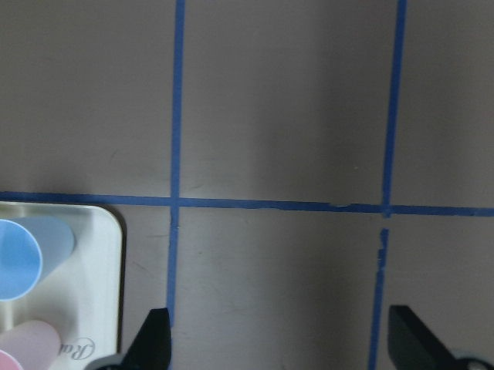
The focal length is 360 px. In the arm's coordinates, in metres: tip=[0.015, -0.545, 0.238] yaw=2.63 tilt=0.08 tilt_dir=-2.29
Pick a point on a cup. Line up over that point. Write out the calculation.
Cup: at (36, 243)
Going straight down, the gripper lands at: (258, 228)
Offset right in the picture ≈ -0.206 m
Offset up in the picture ≈ 0.003 m
Picture right, in the arm's axes = (cos(yaw), sin(yaw)) = (cos(2.63), sin(2.63)) = (-0.872, 0.490)
Picture up, in the arm's axes = (-sin(yaw), cos(yaw)) = (-0.490, -0.872)
Move = offset right × picture right + offset up × picture up = -0.206 × (-0.872, 0.490) + 0.003 × (-0.490, -0.872) = (0.178, -0.104) m
New position = tip + move = (0.015, -0.545) + (0.178, -0.104) = (0.193, -0.649) m
Distance to move = √(0.178² + (-0.104)²) = 0.206 m
Lined up before moving (within 0.02 m)? 0.206 ≥ 0.02, so no
